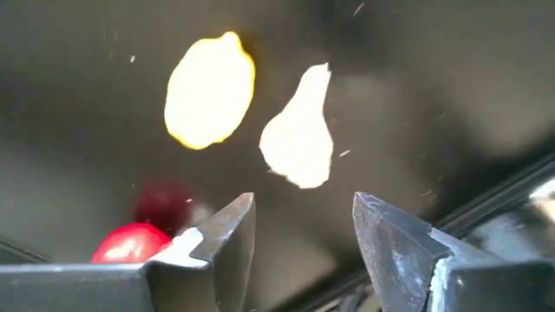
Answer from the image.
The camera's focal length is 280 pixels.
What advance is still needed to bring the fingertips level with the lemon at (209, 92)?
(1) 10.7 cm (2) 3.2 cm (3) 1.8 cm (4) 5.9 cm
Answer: 4
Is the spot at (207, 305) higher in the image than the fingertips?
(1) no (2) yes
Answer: 1
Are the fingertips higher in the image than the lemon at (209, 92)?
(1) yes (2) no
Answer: 2
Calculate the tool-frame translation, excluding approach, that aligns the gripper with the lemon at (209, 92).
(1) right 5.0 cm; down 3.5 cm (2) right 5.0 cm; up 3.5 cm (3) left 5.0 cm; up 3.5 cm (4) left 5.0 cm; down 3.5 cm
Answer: 3
